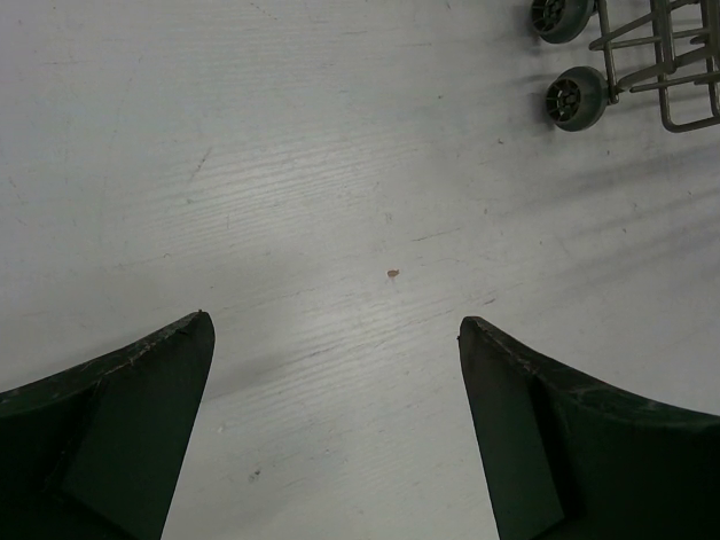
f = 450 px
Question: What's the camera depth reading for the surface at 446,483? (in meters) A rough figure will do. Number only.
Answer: 0.25

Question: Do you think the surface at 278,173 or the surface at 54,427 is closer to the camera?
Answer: surface at 54,427

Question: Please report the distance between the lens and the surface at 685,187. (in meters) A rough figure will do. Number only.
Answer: 0.35

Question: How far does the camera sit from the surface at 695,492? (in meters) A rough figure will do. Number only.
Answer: 0.05

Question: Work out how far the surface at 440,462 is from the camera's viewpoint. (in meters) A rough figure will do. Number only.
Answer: 0.25

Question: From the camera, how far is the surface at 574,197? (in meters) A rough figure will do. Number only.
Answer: 0.29

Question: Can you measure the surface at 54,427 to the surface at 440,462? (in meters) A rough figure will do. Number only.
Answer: 0.22

